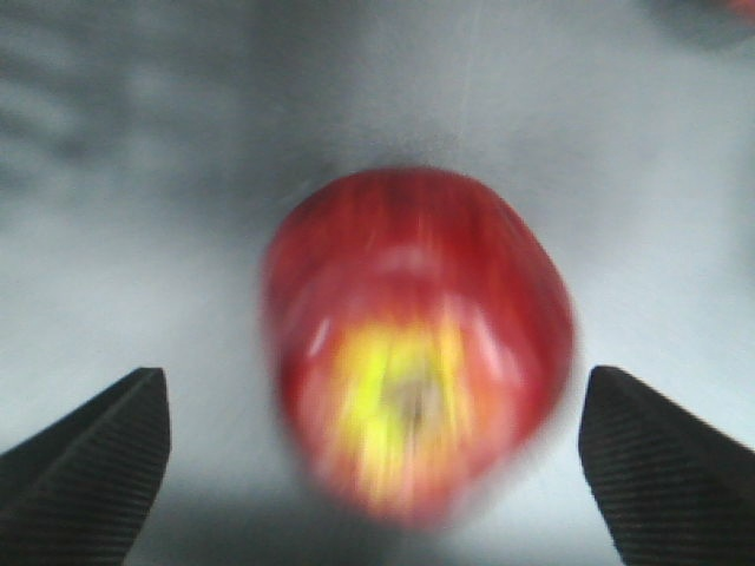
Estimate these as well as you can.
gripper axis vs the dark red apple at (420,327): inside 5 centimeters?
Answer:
yes
